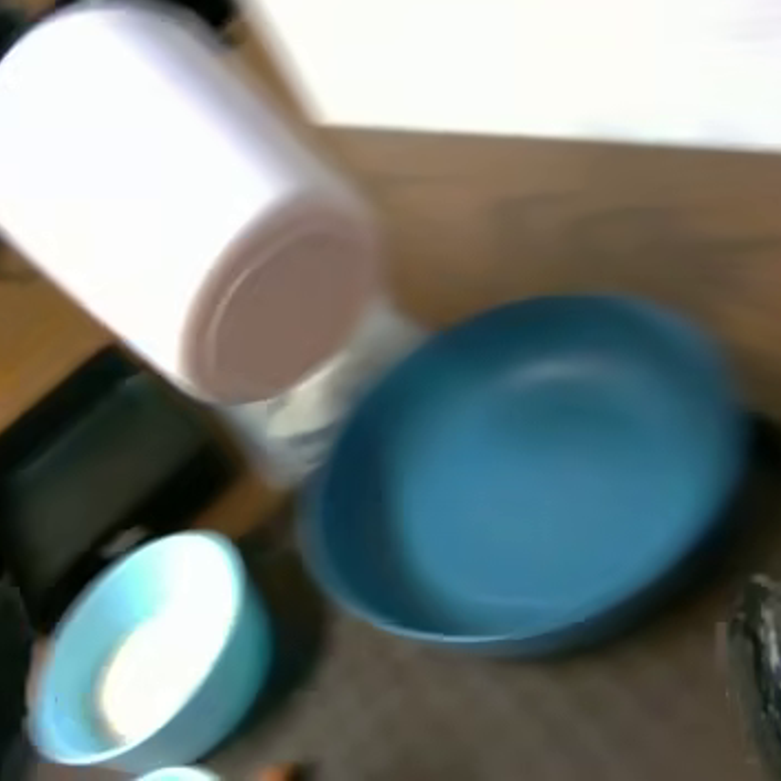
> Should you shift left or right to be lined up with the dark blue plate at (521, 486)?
That's right.
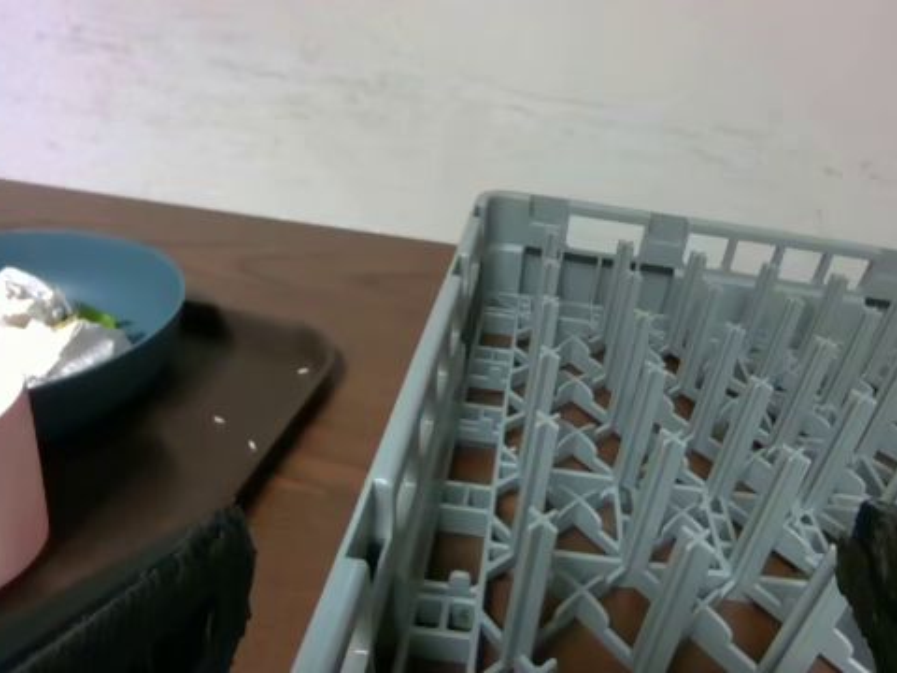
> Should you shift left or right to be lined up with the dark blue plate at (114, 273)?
That's left.
